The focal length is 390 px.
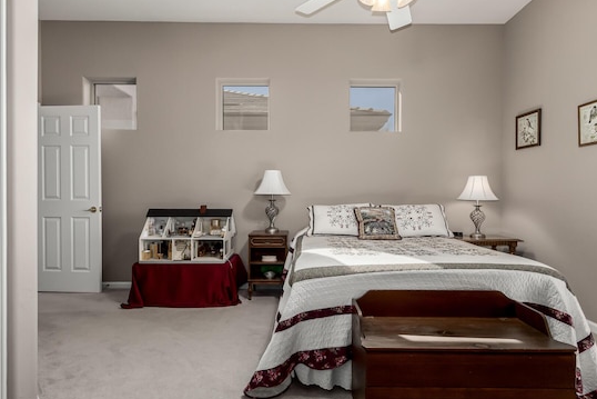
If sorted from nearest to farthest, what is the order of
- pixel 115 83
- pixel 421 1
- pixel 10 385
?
1. pixel 10 385
2. pixel 421 1
3. pixel 115 83

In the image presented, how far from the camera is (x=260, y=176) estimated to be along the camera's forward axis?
4.23 metres

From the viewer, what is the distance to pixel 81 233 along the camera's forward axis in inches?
158

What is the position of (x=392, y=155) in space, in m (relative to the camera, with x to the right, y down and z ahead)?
(1.02, -0.48, 4.24)

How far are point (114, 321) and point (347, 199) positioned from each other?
8.16 feet

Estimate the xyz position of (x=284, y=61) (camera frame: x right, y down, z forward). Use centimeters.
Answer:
(-15, -148, 422)

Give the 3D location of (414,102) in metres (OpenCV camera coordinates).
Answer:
(1.26, -1.05, 4.24)

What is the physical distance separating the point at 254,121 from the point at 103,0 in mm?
1822

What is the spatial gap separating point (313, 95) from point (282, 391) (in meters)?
3.06

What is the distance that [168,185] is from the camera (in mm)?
4238

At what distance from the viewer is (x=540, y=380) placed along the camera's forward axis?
150cm

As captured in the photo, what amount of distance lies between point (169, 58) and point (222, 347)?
309 centimetres

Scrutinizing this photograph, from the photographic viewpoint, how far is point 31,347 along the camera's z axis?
5.83 feet

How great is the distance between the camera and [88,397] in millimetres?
2019

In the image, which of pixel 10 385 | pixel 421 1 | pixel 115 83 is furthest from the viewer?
pixel 115 83

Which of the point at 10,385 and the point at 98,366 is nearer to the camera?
the point at 10,385

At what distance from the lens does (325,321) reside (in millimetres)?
2066

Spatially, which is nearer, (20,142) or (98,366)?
(20,142)

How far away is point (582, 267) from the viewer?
3.10 m

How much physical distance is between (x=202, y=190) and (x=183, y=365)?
218cm

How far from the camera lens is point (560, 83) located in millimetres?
3324

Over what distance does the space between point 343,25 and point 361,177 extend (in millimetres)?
1644

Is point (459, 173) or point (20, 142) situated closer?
point (20, 142)
